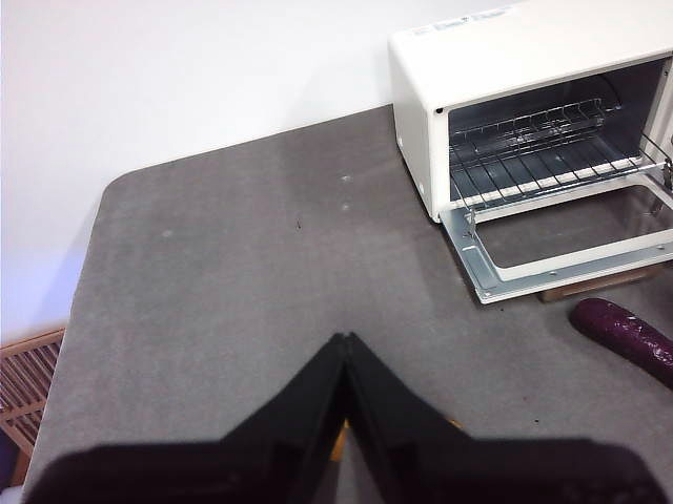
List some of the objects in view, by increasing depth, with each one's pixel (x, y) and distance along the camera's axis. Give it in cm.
1. purple eggplant: [609, 323], 48.4 cm
2. white toaster oven: [513, 109], 71.7 cm
3. brown slatted basket: [26, 365], 106.4 cm

